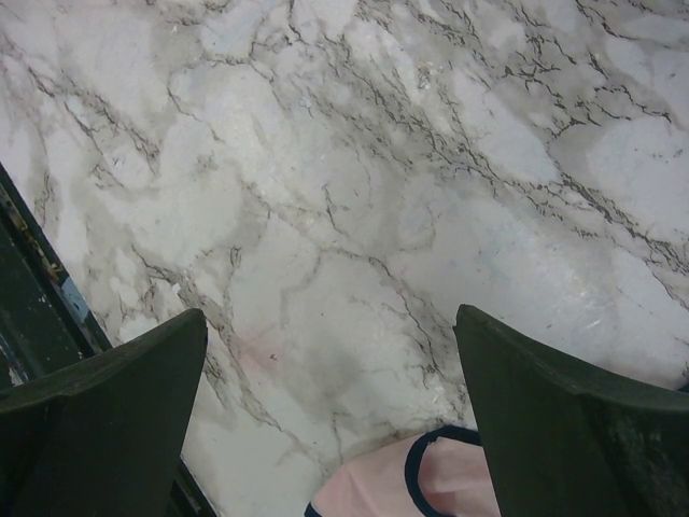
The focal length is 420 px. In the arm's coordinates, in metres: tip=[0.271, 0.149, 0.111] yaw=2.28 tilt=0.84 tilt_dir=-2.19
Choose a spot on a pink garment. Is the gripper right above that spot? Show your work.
Pink garment: at (377, 485)
Going straight down, the gripper lands at: (382, 283)
Error right in the picture: about -0.002 m
Error up in the picture: about -0.114 m
Picture right, in the arm's axes = (cos(yaw), sin(yaw)) = (cos(2.28), sin(2.28)) = (-0.651, 0.759)
Picture up, in the arm's axes = (-sin(yaw), cos(yaw)) = (-0.759, -0.651)
Move = error right * picture right + error up * picture up = -0.002 * (-0.651, 0.759) + (-0.114) * (-0.759, -0.651) = (0.088, 0.073) m
Target = tip + move = (0.271, 0.149) + (0.088, 0.073) = (0.359, 0.222) m
Length of the move = sqrt(0.088^2 + 0.073^2) = 0.114 m
Lined up (within 0.02 m)? 0.114 >= 0.02, so no
